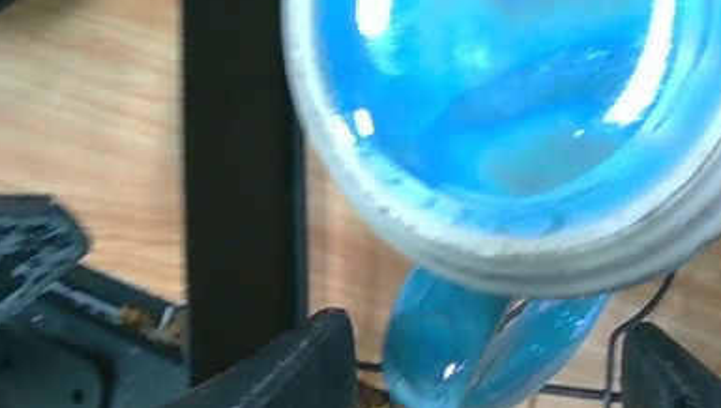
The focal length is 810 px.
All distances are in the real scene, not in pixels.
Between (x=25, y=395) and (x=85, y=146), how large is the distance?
0.347 feet

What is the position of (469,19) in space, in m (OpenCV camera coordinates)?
(0.016, -0.026, 0.115)

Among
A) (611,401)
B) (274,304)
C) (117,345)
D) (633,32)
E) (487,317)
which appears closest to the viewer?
(633,32)

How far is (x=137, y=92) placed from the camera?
0.327 metres

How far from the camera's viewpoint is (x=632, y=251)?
100 millimetres

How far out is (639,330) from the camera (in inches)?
5.02

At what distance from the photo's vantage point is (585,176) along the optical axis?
0.104m

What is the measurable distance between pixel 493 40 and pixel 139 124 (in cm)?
23.6

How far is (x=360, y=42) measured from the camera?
122 mm

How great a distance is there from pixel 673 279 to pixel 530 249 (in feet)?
0.453

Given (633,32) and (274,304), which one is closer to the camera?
(633,32)

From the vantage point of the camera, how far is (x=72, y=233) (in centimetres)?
15.7

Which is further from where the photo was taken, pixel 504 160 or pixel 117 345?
pixel 117 345

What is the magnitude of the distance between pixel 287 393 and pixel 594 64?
0.059m

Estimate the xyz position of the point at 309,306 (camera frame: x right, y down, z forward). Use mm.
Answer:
(-16, 36, 291)

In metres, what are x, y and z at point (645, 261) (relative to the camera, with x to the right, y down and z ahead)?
(0.037, 0.007, 0.101)

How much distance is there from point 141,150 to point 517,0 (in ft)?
0.786

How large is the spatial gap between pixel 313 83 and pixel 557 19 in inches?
1.51

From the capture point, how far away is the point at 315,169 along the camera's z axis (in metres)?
0.289

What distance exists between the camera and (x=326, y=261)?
0.287 metres

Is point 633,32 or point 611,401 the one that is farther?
point 611,401

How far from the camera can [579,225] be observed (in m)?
0.103

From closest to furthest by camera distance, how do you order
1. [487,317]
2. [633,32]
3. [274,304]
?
[633,32]
[487,317]
[274,304]
